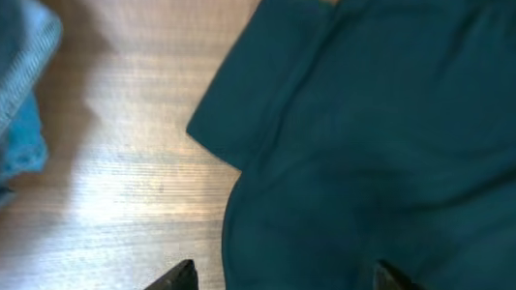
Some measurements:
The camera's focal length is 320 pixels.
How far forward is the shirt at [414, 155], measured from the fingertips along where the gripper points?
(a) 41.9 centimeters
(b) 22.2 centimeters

(b) 22.2 centimeters

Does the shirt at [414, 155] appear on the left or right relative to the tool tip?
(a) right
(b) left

(a) right

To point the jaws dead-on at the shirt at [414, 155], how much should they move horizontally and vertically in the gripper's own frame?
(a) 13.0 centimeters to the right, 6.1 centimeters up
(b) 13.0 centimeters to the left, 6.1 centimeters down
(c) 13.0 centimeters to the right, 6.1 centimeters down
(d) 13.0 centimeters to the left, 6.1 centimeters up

(c) 13.0 centimeters to the right, 6.1 centimeters down

